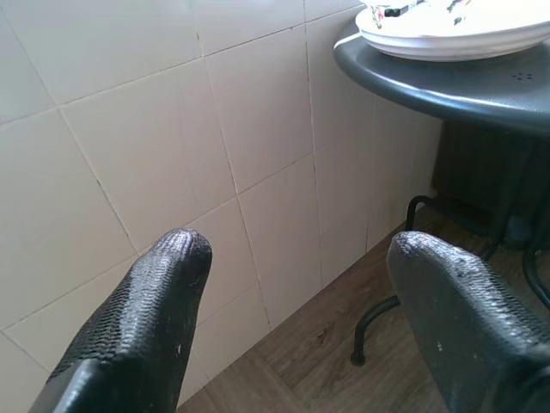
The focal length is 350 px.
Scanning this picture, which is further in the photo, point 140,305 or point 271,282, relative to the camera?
point 271,282

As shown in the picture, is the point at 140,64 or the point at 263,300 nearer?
the point at 140,64

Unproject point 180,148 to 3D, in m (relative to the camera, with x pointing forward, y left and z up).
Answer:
(0.518, 0.145, 0.085)

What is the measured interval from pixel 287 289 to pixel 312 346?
0.497 feet

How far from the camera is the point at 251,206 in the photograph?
660mm

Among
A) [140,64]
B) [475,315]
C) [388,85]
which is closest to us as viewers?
[475,315]

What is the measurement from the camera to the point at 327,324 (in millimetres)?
896

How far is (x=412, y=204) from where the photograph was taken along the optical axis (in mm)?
1012

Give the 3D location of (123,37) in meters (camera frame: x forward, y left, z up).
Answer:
(0.411, 0.184, 0.200)

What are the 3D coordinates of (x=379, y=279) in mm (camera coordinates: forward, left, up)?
(981, -285, -207)

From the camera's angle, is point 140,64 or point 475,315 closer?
point 475,315

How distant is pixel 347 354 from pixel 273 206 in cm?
41.9

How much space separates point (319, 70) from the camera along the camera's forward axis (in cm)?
62.8

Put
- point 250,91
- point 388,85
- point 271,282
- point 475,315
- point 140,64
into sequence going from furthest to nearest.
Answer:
point 271,282 → point 250,91 → point 140,64 → point 388,85 → point 475,315

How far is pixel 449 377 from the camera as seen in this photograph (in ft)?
0.241

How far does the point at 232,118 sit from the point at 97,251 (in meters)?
0.284

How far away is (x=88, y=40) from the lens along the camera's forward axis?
1.278 ft

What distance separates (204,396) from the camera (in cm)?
79.5

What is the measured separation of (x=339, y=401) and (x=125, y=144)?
67.8 cm

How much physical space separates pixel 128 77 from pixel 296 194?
40.0cm

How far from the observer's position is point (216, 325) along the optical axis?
2.452ft

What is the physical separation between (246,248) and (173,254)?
623 mm

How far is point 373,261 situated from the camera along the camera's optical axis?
103.4cm
